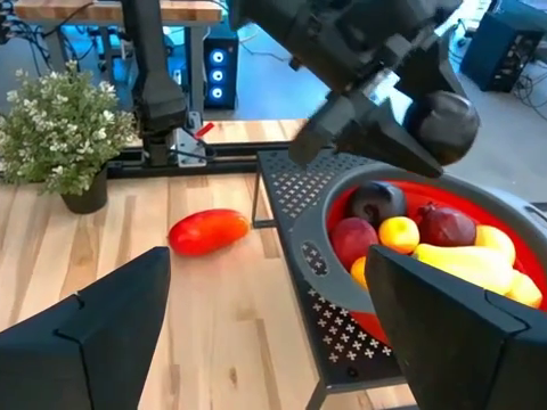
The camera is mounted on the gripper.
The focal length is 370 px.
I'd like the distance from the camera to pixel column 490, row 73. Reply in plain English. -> From where the picture was taken, pixel column 490, row 73 is about 120.1 in away.
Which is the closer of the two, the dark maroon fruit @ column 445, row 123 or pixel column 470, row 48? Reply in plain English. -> The nearer to the camera, of the dark maroon fruit @ column 445, row 123 and pixel column 470, row 48, is the dark maroon fruit @ column 445, row 123.
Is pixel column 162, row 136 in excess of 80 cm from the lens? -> no
